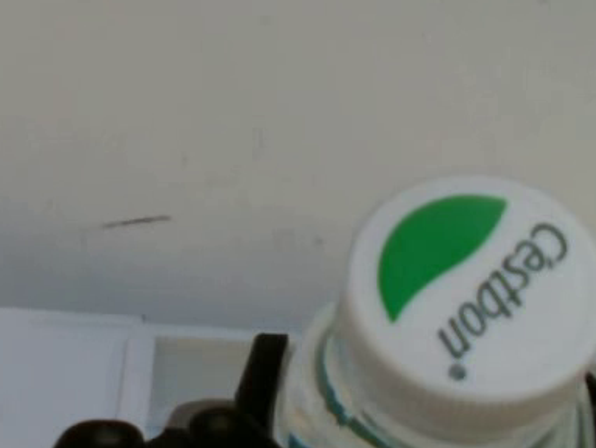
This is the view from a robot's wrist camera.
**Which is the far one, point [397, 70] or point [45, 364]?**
point [397, 70]

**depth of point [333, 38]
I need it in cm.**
43.3

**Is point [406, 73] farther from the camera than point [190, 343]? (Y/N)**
Y.

